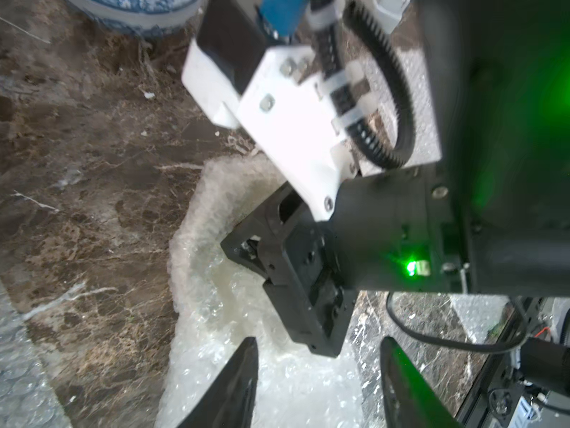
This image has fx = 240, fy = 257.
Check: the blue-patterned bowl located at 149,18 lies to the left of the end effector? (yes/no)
yes

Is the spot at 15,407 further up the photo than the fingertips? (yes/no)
No.

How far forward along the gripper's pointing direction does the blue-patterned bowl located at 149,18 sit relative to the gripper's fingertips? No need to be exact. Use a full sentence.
In the pointing direction, the distance still to close between the jaws and the blue-patterned bowl located at 149,18 is 13 cm.

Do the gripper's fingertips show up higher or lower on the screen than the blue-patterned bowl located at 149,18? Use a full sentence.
In the frame, the gripper's fingertips appear lower than the blue-patterned bowl located at 149,18.

